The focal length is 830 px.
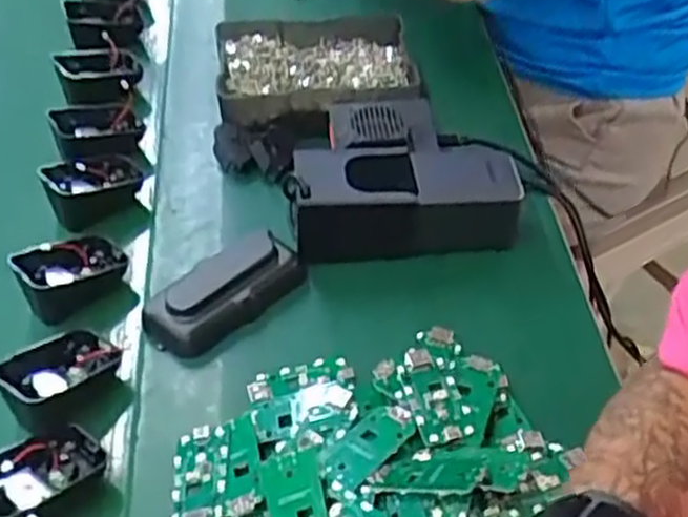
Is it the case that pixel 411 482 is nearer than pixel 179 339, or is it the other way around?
pixel 411 482

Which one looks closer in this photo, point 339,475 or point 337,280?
point 339,475

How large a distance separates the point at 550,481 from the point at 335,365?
0.503 ft

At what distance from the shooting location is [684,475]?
357 mm

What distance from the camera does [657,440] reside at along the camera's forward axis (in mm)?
362

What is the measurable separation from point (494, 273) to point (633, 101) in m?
0.363

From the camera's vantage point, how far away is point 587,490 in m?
0.347

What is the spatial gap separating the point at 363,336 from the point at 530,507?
0.170 m

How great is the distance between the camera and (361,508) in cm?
42.3

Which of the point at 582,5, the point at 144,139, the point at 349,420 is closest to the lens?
the point at 349,420

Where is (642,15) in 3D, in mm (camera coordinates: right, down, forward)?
(295, -240, 821)

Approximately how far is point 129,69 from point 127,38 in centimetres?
4.8

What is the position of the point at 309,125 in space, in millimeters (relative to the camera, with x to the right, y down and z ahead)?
(-27, -107, 682)

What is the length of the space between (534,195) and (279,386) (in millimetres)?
260

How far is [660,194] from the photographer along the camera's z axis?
3.269ft

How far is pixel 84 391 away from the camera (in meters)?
0.501

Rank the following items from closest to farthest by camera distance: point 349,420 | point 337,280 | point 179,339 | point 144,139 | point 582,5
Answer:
point 349,420
point 179,339
point 337,280
point 144,139
point 582,5

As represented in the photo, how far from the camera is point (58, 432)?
486 mm

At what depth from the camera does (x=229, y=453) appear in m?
0.471

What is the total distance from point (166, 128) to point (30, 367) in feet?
0.890

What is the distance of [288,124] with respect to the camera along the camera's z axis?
2.189 feet

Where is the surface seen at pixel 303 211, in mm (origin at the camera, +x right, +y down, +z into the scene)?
(-27, -31, 554)

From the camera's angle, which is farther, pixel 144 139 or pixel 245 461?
pixel 144 139
